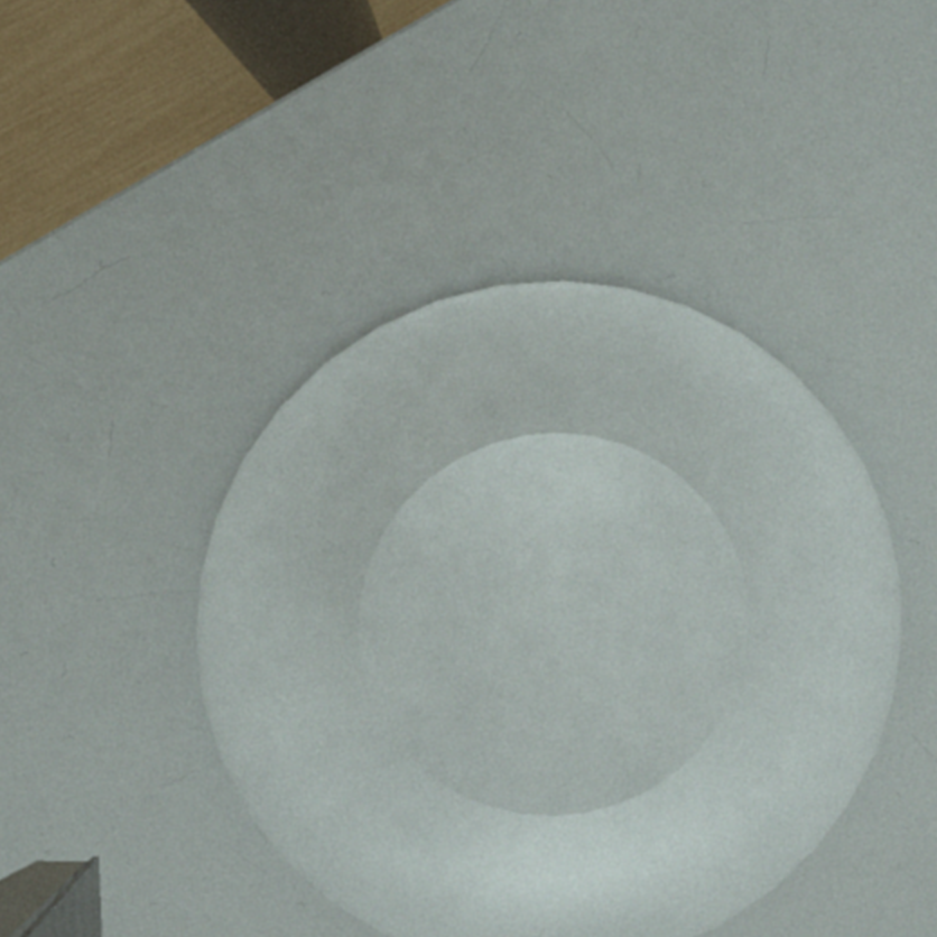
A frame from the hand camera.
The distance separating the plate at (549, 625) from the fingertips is 297 millimeters.
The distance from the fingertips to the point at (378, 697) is 306 millimeters.
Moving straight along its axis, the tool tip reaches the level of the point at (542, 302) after 280 millimeters.
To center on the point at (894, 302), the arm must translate right.
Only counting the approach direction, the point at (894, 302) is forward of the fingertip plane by 305 millimeters.
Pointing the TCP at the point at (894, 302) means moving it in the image up.
